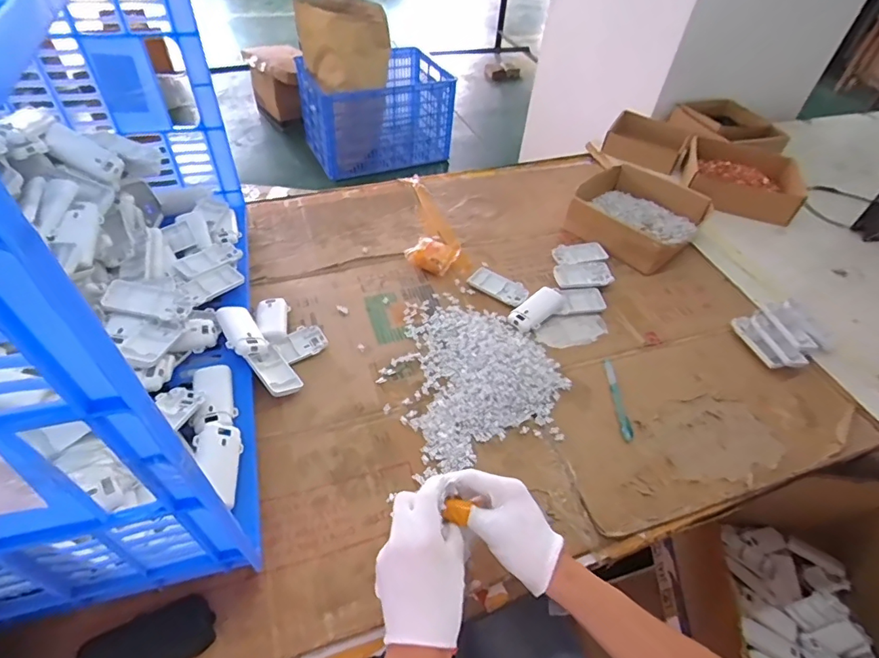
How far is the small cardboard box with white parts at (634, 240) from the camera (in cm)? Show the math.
Opposite edges: (581, 184), (688, 243)
Real size ≈ 22.8 cm
Size in the image = √((688 - 581)² + (243 - 184)²) = 122 px
Focal length ≈ 490 px
Depth = focal length × real size / size in the image = 490 × 22.8 / 122 = 91.6 cm
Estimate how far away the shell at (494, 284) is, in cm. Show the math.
Opposite edges: (472, 273), (525, 299)
Real size ≈ 9.7 cm
Size in the image = √((525 - 472)² + (299 - 273)²) = 59 px
Depth = focal length × real size / size in the image = 490 × 9.7 / 59 = 80.6 cm
